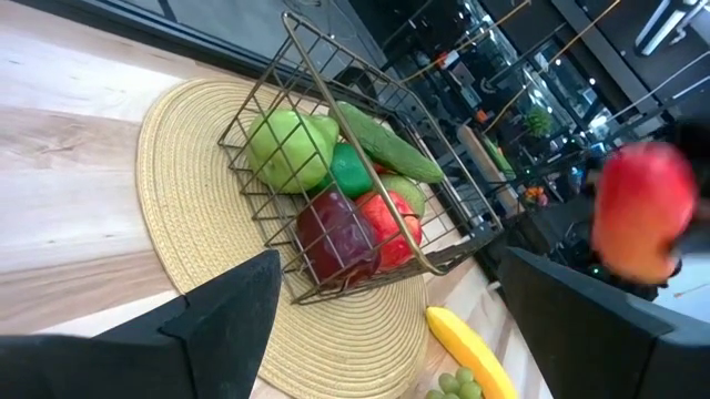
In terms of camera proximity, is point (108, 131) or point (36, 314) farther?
point (108, 131)

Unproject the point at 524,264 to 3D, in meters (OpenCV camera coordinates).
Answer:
(0.042, 0.016, 0.092)

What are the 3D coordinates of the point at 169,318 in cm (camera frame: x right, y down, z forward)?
(-3.5, 2.1, 6.5)

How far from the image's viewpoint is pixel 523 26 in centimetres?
333.9

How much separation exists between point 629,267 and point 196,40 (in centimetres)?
43.0

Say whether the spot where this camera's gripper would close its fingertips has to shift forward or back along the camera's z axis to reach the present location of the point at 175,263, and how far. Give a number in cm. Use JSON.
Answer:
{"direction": "forward", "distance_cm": 11.1}

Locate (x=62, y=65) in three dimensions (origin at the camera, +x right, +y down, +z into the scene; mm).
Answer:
(-195, -90, 234)

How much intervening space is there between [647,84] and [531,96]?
3.367ft

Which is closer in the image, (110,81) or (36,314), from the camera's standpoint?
(36,314)

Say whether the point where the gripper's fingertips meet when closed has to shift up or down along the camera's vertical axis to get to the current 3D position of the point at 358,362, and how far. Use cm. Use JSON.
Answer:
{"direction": "down", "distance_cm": 11.5}

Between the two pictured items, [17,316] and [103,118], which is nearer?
[17,316]

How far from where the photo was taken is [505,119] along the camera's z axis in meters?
3.34

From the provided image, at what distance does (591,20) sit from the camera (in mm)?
3299

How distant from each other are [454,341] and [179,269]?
315 millimetres

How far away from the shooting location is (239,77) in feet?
1.32

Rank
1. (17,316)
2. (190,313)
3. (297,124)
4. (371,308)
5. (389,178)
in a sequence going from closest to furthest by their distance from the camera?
(190,313), (17,316), (297,124), (371,308), (389,178)

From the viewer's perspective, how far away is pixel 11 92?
0.658 feet

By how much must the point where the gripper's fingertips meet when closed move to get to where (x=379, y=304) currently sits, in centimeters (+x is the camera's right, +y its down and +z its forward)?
(1.2, 8.5, 25.8)

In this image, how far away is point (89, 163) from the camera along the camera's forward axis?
0.21 m

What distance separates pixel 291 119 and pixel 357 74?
437mm

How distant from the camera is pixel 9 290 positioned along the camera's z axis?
0.508 ft

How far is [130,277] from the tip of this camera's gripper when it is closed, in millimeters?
163

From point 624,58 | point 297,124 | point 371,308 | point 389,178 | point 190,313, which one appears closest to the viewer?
point 190,313

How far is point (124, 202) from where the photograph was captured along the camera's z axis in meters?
0.22

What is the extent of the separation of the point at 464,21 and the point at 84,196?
383.0 centimetres

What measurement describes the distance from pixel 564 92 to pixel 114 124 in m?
3.77

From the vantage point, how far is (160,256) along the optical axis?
21.6 cm
